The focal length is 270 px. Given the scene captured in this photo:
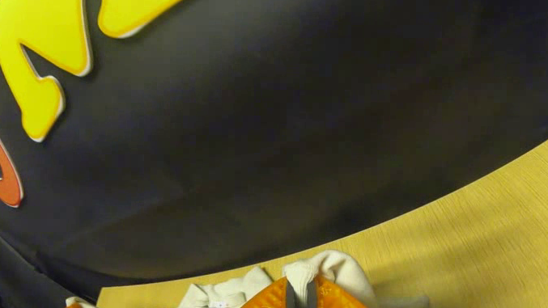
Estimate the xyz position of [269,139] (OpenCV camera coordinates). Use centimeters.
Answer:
(-0.5, -1.6, 24.5)

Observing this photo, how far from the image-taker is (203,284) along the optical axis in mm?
382

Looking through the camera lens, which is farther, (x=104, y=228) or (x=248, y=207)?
(x=104, y=228)

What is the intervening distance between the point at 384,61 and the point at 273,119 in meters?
0.116

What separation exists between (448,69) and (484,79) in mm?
53

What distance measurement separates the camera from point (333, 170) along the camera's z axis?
266mm

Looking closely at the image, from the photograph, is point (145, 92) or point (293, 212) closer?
point (145, 92)

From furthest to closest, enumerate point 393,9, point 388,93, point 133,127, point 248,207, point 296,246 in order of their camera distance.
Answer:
point 296,246 > point 248,207 > point 133,127 > point 388,93 > point 393,9

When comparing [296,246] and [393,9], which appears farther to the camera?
[296,246]

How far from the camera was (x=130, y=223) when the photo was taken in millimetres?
328

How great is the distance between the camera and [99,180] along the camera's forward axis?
0.927ft

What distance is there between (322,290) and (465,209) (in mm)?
263

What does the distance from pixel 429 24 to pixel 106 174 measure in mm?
391

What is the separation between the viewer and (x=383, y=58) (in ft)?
0.641

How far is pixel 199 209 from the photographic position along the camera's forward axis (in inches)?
11.91

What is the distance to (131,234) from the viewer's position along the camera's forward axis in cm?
34.5

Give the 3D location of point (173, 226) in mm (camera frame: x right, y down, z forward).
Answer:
(-140, 110, 325)

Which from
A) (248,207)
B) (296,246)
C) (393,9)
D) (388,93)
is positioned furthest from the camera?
(296,246)

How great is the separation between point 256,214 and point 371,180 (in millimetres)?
144

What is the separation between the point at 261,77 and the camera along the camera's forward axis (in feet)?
0.688

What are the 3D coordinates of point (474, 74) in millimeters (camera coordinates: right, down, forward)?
(198, -96, 193)

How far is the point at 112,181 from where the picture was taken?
11.12 inches

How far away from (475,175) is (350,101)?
0.738 feet
